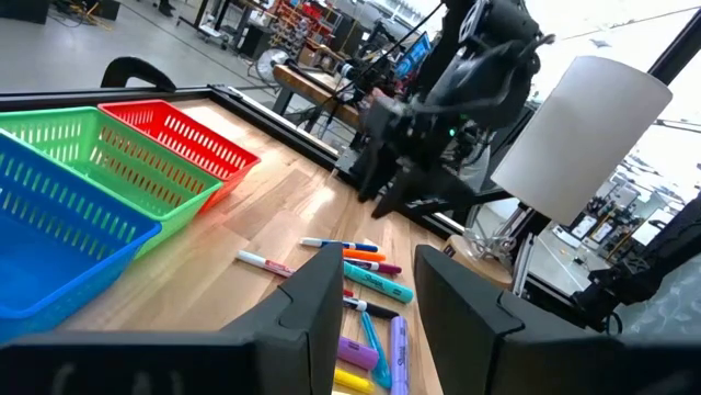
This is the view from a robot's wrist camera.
Centering the tool tip on the green basket at pixel 115,157 calls for a sideways translation of 25.7 centimeters to the left.
Between the red basket at pixel 149,115 and the teal marker at pixel 358,274, the end-of-arm tool is nearest to the teal marker.
The separation between the fingertips and the blue basket at pixel 73,235 measures 27.4 centimeters.
The fingertips would come level with the blue marker at pixel 312,241 after a forward move of 32.6 centimeters.
For the fingers to line up with the blue marker at pixel 312,241, the hand should shift 6.5 centimeters to the left.
